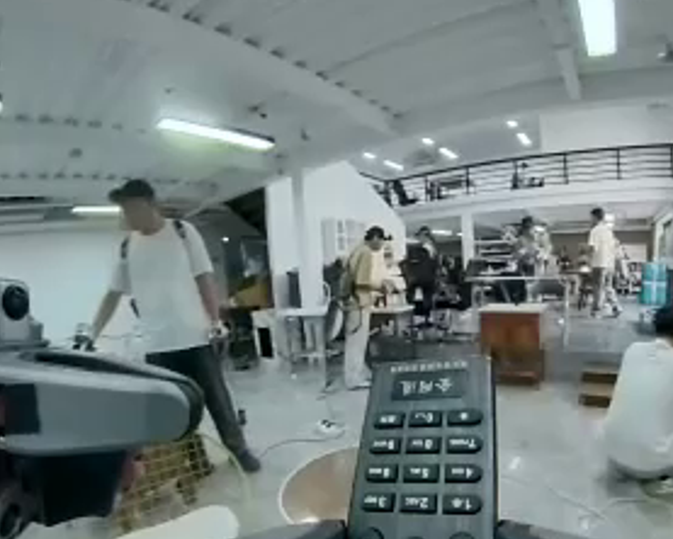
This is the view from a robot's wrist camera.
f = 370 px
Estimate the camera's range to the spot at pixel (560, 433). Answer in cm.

Around 205.8 centimeters.

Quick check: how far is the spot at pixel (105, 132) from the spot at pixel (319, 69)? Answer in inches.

Roughly 90.4 inches in a straight line.

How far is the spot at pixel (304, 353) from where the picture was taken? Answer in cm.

I'd say 480.5 centimeters.

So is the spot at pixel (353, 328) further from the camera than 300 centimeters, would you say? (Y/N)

Y.

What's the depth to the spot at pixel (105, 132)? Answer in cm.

It's about 367.4 centimeters away.

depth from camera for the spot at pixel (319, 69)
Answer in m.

3.060 meters or so.

